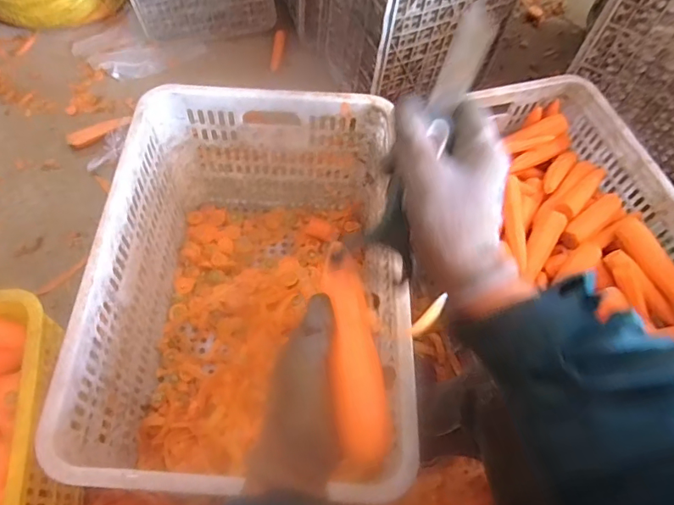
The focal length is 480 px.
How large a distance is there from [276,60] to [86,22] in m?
0.613

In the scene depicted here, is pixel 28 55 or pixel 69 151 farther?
pixel 28 55

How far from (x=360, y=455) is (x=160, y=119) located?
27.53 inches

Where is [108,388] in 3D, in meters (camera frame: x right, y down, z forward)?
(-0.330, 0.196, 0.658)

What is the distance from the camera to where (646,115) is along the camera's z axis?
40.99 inches

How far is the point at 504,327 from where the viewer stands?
306 millimetres

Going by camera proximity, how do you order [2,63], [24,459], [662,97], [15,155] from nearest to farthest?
[24,459] < [662,97] < [15,155] < [2,63]

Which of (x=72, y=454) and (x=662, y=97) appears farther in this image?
(x=662, y=97)

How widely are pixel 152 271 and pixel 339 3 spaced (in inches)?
30.58

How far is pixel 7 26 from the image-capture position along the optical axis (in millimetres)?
1460

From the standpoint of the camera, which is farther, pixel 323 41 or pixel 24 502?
pixel 323 41

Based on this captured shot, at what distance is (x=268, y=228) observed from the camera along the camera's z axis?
3.384ft

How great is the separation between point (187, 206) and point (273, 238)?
0.677ft

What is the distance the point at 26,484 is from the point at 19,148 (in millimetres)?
915

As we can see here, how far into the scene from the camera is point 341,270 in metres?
0.355

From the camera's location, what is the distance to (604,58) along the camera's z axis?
1017 mm

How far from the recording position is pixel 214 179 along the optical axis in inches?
39.56

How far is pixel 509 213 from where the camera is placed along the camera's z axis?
83.6cm

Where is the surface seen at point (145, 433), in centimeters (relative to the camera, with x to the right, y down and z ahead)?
(-33.0, 31.0, 78.3)

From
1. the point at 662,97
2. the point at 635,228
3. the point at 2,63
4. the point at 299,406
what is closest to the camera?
the point at 299,406

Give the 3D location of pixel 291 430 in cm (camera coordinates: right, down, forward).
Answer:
(-3.1, 11.5, 30.3)

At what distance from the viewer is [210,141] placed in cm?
90.4

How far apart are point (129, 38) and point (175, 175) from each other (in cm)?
67.3
